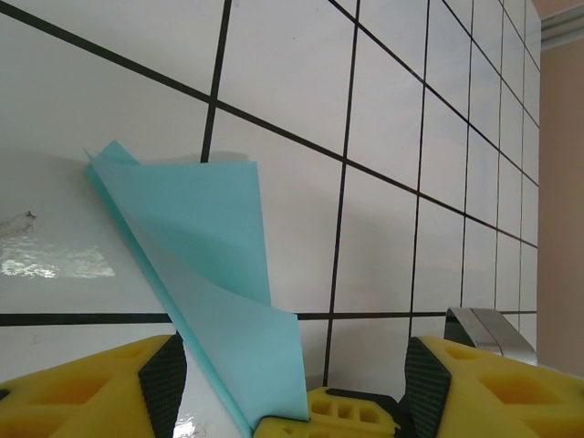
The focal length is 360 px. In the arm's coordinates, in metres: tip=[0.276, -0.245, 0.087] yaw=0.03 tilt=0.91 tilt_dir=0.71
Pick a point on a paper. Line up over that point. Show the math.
Paper: pixel (187, 219)
Where the gripper would land: (160, 311)
Offset right in the image: about 0.011 m
Offset up in the image: about 0.040 m
Image right, in the arm's axes = (cos(yaw), sin(yaw)) = (cos(0.03), sin(0.03)) = (1.000, 0.030)
Image up, in the arm's axes = (-sin(yaw), cos(yaw)) = (-0.030, 1.000)
Move = offset right * image right + offset up * image up = 0.011 * (1.000, 0.030) + 0.040 * (-0.030, 1.000) = (0.010, 0.040) m
Goal = tip + move = (0.276, -0.245) + (0.010, 0.040) = (0.286, -0.205) m
Distance to move = sqrt(0.010^2 + 0.040^2) = 0.041 m
Lined up to begin with (within 0.02 m)? 0.041 >= 0.02, so no
